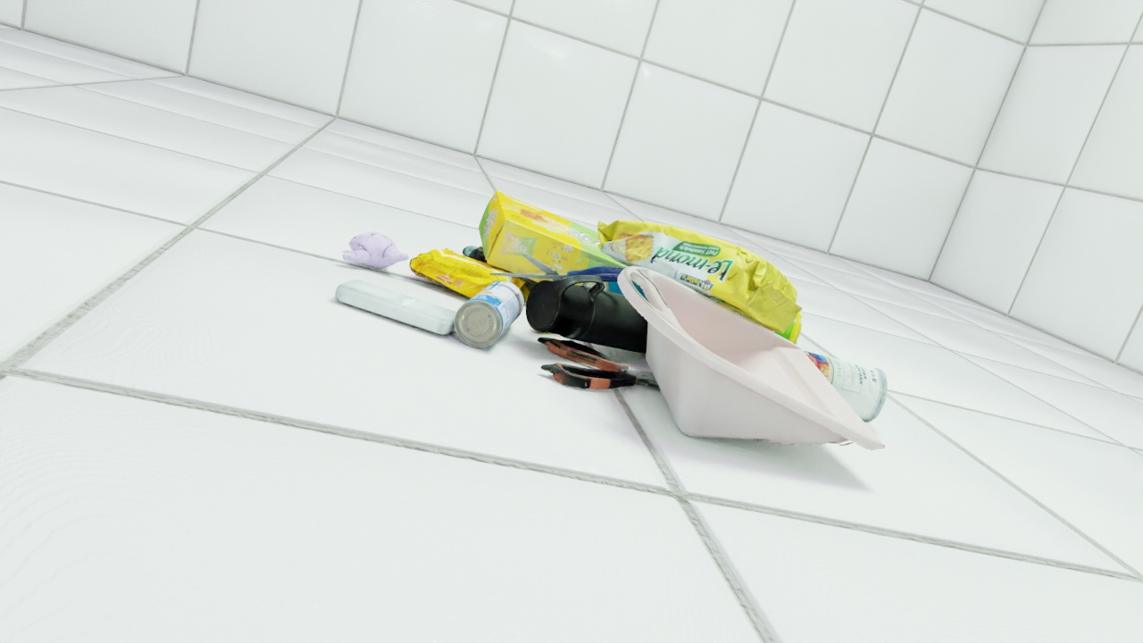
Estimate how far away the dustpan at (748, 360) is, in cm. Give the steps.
Edges: (635, 309), (881, 441)
Real span across the view ≈ 29.2 cm
Apparent span = √((881 - 635)² + (441 - 309)²) = 279 px
Focal length ≈ 820 px
Distance = focal length × real span / apparent span = 820 × 29.2 / 279 = 85.8 cm
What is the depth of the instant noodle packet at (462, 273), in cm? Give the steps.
Edges: (425, 252), (524, 298)
Real span across the view ≈ 14.7 cm
Apparent span = √((524 - 425)² + (298 - 252)²) = 109 px
Distance = focal length × real span / apparent span = 820 × 14.7 / 109 = 110.6 cm
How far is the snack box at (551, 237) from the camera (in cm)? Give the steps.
Edges: (484, 210), (623, 266)
Real span across the view ≈ 21.7 cm
Apparent span = √((623 - 484)² + (266 - 210)²) = 150 px
Distance = focal length × real span / apparent span = 820 × 21.7 / 150 = 118.6 cm
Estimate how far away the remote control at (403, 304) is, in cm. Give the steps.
Edges: (337, 287), (453, 325)
Real span across the view ≈ 13.6 cm
Apparent span = √((453 - 337)² + (325 - 287)²) = 122 px
Distance = focal length × real span / apparent span = 820 × 13.6 / 122 = 91.4 cm
